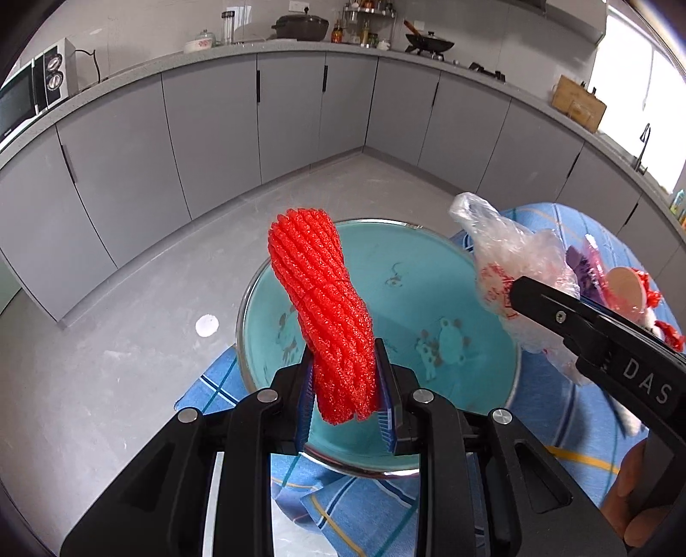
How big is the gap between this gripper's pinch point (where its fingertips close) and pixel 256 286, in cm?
9.1

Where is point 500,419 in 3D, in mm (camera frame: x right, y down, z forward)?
(45, 39, 58)

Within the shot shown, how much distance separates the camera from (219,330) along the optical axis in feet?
2.63

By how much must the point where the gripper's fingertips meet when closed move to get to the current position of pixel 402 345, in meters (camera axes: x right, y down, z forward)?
(0.080, 0.051, 0.213)

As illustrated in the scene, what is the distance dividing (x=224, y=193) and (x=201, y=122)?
1.194ft

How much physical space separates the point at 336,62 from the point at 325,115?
31.5 centimetres

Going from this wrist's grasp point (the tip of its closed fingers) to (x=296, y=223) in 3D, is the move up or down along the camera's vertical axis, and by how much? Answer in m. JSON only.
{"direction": "up", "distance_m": 0.064}

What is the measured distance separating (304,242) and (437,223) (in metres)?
1.32

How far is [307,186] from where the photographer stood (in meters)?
1.38

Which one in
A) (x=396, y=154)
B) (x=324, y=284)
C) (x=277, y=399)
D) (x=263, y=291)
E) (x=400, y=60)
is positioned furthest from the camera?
(x=396, y=154)

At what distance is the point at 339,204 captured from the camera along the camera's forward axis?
1305 mm

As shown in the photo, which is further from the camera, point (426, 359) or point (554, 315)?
point (426, 359)

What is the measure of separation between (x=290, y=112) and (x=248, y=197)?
18.55 inches

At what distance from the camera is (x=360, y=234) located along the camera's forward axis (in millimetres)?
253

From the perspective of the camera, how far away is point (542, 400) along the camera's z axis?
0.447 feet

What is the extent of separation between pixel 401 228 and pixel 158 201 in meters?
0.98

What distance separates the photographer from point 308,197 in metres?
1.31

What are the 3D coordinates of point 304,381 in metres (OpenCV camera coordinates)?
(-0.013, 0.034, 0.086)

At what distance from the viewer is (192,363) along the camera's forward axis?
71.4 cm

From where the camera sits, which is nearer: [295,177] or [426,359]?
[426,359]

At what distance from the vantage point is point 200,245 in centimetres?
102.2

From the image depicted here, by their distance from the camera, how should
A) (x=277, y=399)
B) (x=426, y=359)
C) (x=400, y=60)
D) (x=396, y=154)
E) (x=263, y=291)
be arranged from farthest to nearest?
(x=396, y=154)
(x=400, y=60)
(x=426, y=359)
(x=263, y=291)
(x=277, y=399)

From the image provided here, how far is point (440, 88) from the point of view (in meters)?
1.08

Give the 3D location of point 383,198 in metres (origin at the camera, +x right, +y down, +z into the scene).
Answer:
(0.216, -0.458, 1.383)

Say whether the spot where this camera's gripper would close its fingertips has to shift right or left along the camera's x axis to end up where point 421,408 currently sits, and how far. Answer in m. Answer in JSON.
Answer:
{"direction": "right", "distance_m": 0.023}

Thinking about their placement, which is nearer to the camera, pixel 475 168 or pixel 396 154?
pixel 475 168

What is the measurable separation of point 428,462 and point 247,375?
125 millimetres
